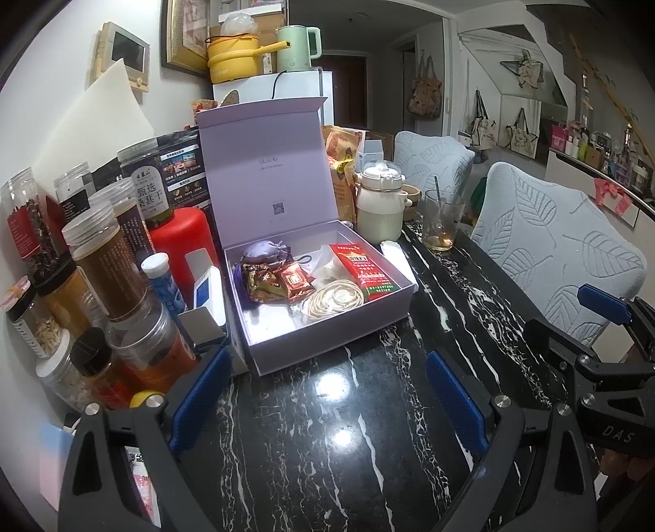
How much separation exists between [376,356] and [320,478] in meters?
0.16

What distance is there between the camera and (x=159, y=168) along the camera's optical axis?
9.57 inches

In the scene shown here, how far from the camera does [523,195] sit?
0.41m

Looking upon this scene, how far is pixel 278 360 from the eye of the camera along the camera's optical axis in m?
0.28

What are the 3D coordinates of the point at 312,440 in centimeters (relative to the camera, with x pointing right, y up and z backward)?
(-1.4, -16.5, -21.6)

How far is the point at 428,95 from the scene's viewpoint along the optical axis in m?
1.66

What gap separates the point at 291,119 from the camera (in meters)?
0.39

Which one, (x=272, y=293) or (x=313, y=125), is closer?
(x=272, y=293)

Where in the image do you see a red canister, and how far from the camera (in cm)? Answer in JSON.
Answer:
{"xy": [180, 242], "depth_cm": 27.6}

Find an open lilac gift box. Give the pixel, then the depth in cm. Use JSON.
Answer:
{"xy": [328, 340], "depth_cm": 29.4}

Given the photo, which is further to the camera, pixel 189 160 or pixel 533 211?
pixel 533 211

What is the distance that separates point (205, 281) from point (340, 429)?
23.4 centimetres

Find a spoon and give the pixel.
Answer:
(437,185)

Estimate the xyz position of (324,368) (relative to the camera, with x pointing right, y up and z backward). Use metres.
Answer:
(-0.003, -0.110, -0.287)

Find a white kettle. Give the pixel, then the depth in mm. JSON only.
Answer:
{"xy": [381, 205], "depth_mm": 438}

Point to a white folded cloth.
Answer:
(399, 262)

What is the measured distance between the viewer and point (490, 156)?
5.672 feet

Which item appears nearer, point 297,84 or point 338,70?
point 297,84

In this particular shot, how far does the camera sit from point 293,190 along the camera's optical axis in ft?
1.39

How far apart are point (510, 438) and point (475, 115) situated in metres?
2.33

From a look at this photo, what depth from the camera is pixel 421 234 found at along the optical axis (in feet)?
1.78

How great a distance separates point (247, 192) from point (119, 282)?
273 millimetres

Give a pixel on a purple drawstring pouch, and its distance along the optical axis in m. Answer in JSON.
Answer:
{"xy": [264, 252], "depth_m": 0.375}
